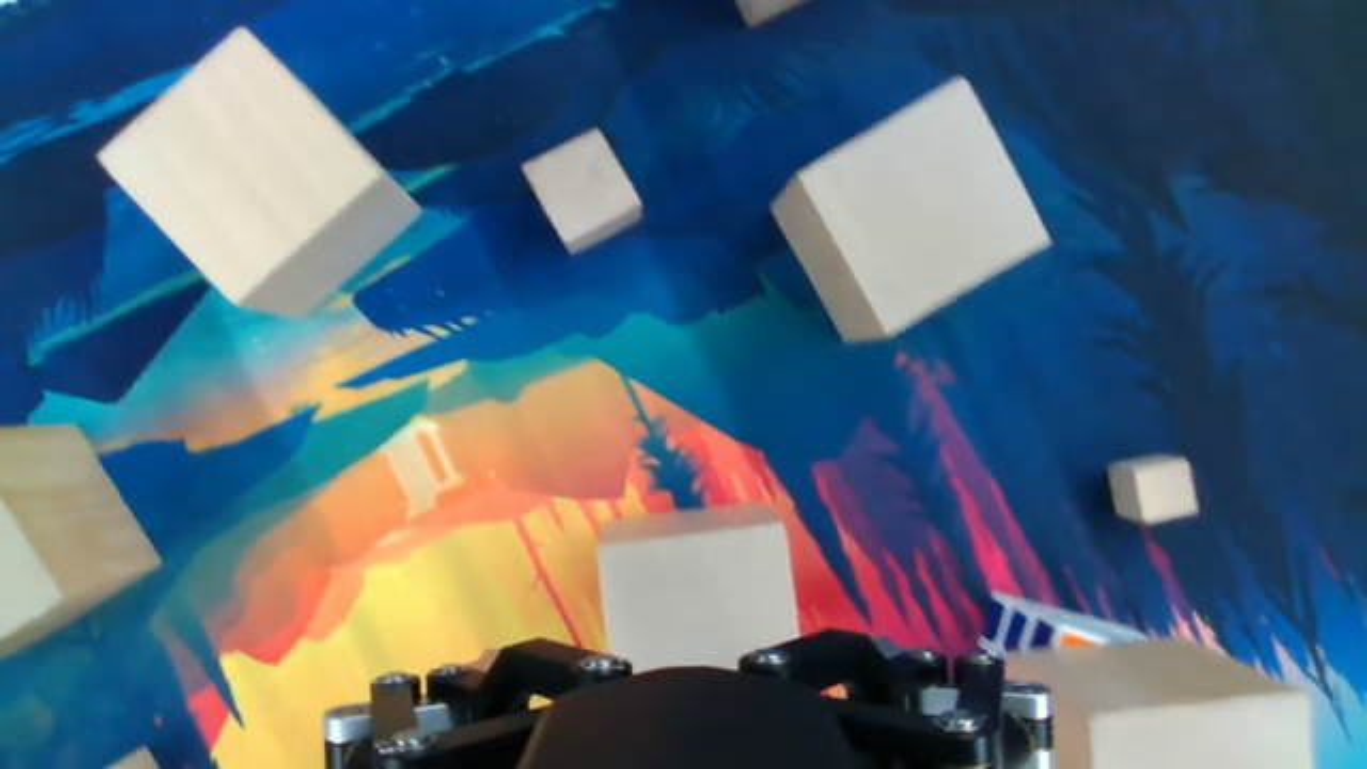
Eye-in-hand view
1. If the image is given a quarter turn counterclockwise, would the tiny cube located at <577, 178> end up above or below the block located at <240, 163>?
Above.
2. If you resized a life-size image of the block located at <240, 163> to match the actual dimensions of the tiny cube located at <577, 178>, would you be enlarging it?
No.
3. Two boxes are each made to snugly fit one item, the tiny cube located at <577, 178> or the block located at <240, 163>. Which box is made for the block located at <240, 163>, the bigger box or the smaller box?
The bigger box.
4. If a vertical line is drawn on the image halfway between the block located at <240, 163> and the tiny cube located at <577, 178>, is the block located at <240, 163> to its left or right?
Left.
